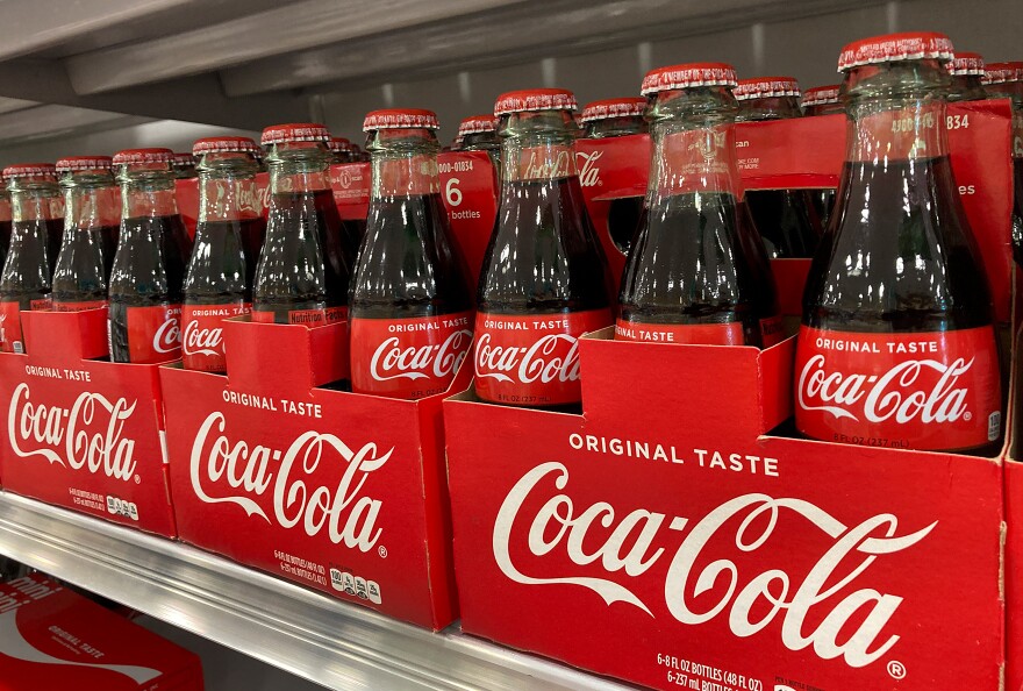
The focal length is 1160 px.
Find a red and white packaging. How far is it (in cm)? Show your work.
Pixel: (742, 497)
Opposite edges: (458, 585), (1021, 464)
Apparent size = sqrt((1021 - 458)**2 + (585 - 464)**2) = 576 px
Physical size ~ 15.9 cm
Depth = focal length * physical size / apparent size = 1160 * 15.9 / 576 = 32.0 cm
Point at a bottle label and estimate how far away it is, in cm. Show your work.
Pixel: (900, 389)
Opposite edges: (795, 384), (1000, 393)
Apparent size = sqrt((1000 - 795)**2 + (393 - 384)**2) = 205 px
Physical size ~ 5.5 cm
Depth = focal length * physical size / apparent size = 1160 * 5.5 / 205 = 31.1 cm
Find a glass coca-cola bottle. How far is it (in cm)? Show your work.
Pixel: (896, 273)
Opposite edges: (896, 36), (900, 444)
Apparent size = sqrt((900 - 896)**2 + (444 - 36)**2) = 408 px
Physical size ~ 11.2 cm
Depth = focal length * physical size / apparent size = 1160 * 11.2 / 408 = 31.8 cm
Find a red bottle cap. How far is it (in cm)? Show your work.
Pixel: (895, 49)
Opposite edges: (838, 56), (951, 43)
Apparent size = sqrt((951 - 838)**2 + (56 - 43)**2) = 114 px
Physical size ~ 3.0 cm
Depth = focal length * physical size / apparent size = 1160 * 3.0 / 114 = 30.5 cm
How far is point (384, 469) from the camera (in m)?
0.382
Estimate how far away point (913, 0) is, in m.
0.471
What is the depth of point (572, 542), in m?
0.347
